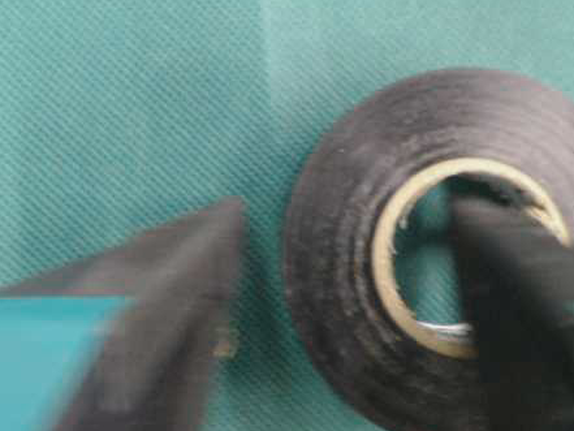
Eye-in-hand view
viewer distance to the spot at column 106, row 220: 0.165 meters
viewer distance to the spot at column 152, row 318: 0.099 meters
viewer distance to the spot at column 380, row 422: 0.152 meters
